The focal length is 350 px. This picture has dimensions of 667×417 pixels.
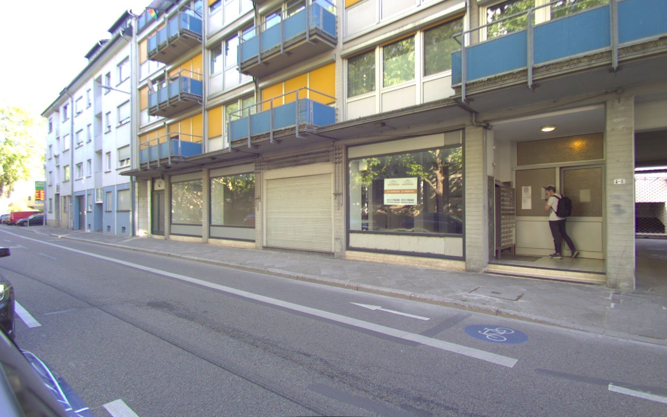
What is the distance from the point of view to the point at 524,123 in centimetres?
781

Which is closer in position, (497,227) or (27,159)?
(497,227)

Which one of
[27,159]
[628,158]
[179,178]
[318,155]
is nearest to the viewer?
[628,158]

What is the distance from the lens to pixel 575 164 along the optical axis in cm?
866

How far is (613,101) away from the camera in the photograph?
251 inches

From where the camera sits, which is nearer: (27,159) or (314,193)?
(314,193)

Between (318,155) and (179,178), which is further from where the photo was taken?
(179,178)

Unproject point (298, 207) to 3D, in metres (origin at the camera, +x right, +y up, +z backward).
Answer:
(-1.00, 0.00, -11.85)

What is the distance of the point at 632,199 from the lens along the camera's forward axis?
6075 millimetres

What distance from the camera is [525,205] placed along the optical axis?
9.40 meters

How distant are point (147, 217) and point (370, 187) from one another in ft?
47.0

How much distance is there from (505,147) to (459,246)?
3.39 meters

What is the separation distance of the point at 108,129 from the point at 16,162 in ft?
234

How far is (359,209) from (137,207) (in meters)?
16.1

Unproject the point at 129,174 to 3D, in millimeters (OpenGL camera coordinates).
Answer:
(-11228, 1809, -19589)

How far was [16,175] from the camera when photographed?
7454 centimetres

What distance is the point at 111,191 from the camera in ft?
79.8

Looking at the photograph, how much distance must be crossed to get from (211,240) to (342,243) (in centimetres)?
768

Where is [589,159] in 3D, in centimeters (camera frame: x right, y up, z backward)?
(638, 113, -847)

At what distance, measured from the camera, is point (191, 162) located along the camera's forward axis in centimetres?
1488

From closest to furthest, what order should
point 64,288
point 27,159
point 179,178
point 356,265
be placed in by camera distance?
point 64,288, point 356,265, point 179,178, point 27,159

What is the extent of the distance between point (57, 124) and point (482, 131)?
43926mm

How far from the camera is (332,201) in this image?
35.6 feet
